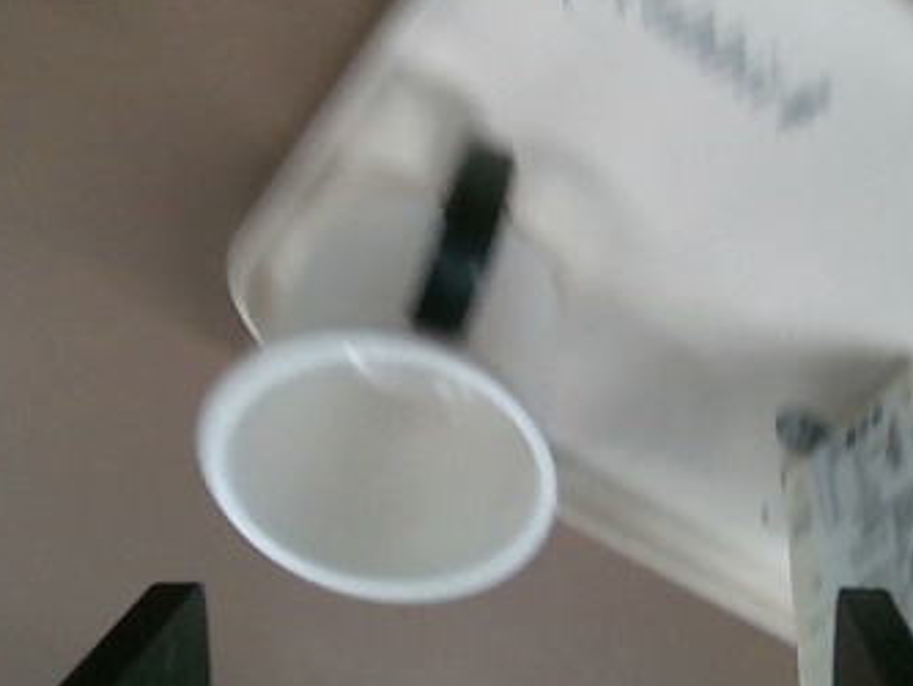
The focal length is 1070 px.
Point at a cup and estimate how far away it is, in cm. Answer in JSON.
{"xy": [374, 448], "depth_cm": 34.5}
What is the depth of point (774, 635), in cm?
44.8
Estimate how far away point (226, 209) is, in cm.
34.6
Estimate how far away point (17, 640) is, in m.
0.47
